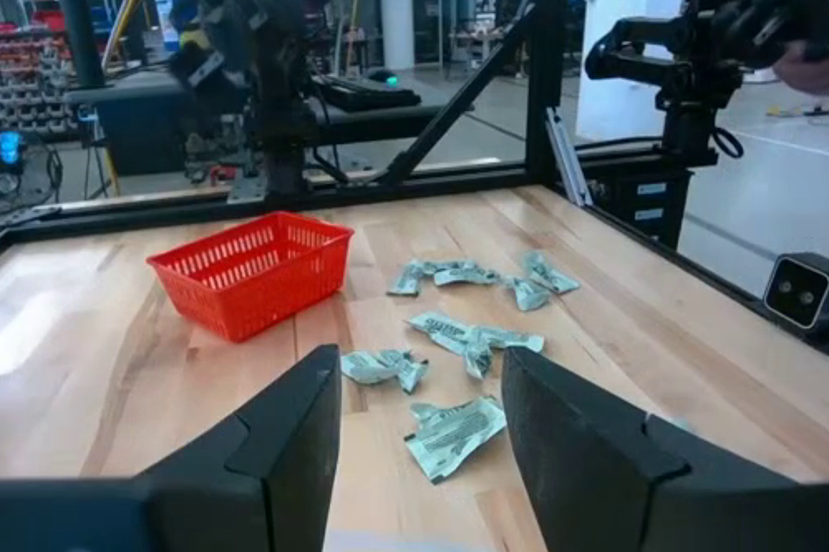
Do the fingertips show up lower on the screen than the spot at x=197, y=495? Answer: No.
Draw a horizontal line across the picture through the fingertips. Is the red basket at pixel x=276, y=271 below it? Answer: No.
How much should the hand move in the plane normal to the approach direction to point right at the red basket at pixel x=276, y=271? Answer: Left 0.099 meters, then down 0.105 meters.
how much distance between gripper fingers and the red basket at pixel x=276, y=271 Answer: 0.385 meters.
